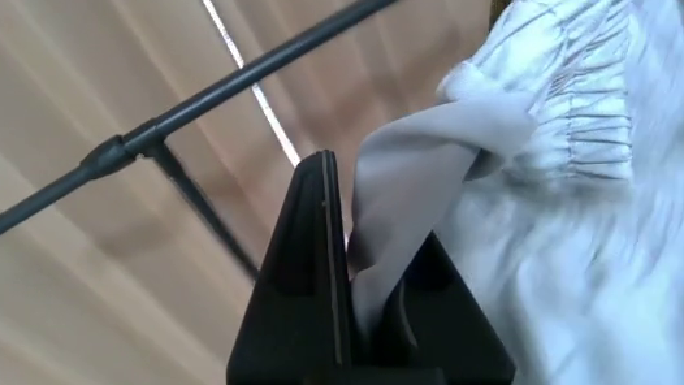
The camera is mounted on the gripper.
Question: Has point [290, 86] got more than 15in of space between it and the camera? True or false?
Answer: True

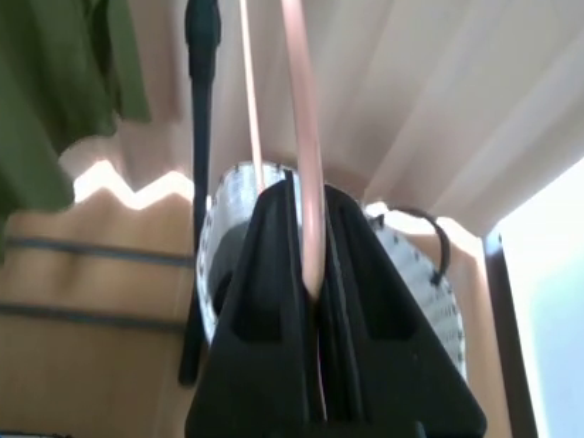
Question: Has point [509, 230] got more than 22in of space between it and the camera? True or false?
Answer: True

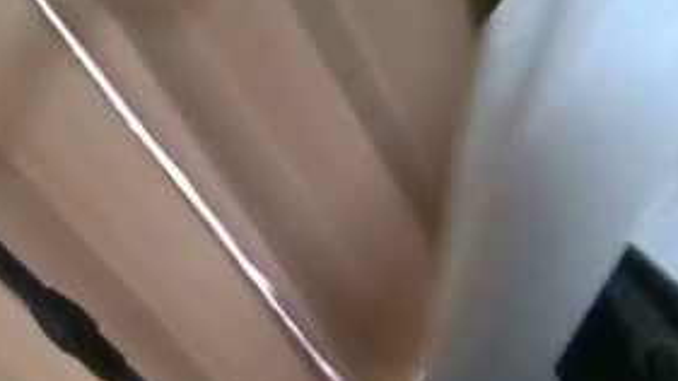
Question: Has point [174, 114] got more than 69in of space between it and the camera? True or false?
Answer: False

